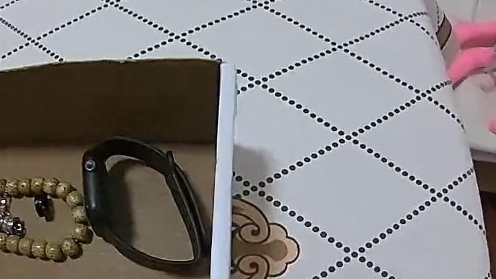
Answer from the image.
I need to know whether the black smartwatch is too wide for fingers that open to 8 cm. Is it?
no
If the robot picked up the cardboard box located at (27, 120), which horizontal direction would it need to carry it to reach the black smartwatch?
right
